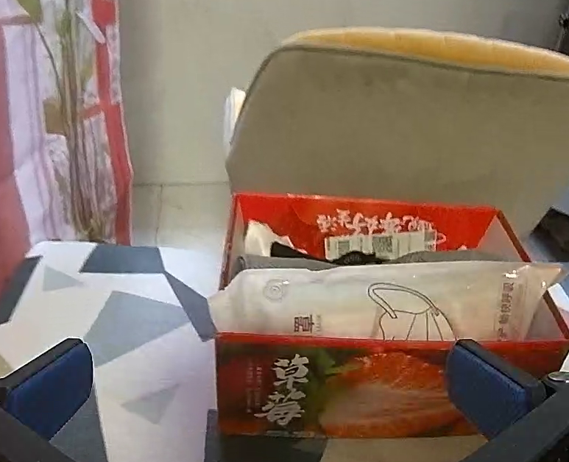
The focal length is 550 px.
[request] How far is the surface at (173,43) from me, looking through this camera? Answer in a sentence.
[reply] The camera sees the surface at (173,43) at a depth of 169.4 centimeters.
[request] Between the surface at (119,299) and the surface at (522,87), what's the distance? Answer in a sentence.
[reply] The surface at (522,87) lies at a distance from the surface at (119,299) of about 51.7 centimeters.
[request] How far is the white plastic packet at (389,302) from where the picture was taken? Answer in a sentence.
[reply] Along the camera's viewing axis, the white plastic packet at (389,302) is 43.3 centimeters out.
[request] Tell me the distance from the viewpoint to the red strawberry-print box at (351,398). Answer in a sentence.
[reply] The camera's distance to the red strawberry-print box at (351,398) comes out to 45.3 centimeters.
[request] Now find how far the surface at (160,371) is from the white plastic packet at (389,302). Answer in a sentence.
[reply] The segment joining the white plastic packet at (389,302) and the surface at (160,371) has a length of 25.3 centimeters.
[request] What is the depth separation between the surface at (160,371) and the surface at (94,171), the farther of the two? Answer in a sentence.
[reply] Relative to the surface at (160,371), the surface at (94,171) is further back by 35.2 centimeters.
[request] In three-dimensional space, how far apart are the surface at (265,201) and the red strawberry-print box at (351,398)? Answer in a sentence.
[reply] Taking depth into account, the surface at (265,201) and the red strawberry-print box at (351,398) are 24.7 centimeters apart.
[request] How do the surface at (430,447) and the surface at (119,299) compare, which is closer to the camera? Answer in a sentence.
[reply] Checking the surface at (430,447) against the surface at (119,299), the one with less depth is the surface at (430,447).
